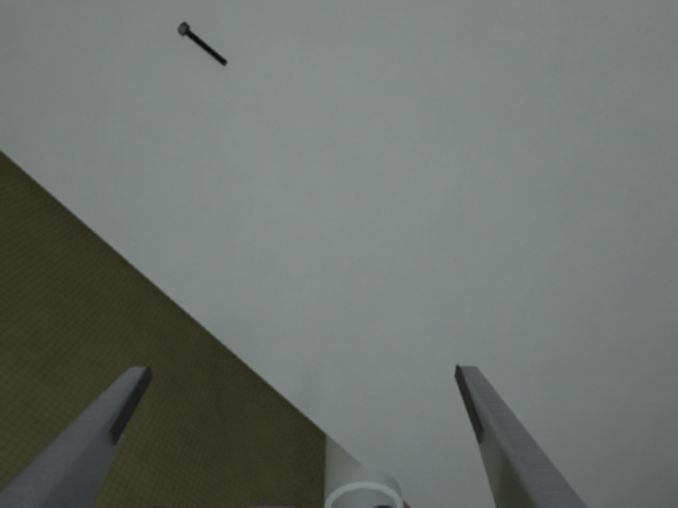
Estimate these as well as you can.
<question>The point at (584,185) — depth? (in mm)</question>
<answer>354 mm or so.</answer>
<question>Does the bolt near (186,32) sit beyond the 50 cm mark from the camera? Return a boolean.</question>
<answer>false</answer>
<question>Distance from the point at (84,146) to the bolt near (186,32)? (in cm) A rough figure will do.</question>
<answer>12 cm or so.</answer>
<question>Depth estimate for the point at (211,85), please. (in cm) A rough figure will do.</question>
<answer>About 32 cm from the camera.</answer>
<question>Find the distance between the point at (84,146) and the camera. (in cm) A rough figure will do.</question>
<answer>It's 34 cm away.</answer>
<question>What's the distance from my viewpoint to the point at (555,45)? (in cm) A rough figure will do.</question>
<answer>Somewhere near 31 cm.</answer>
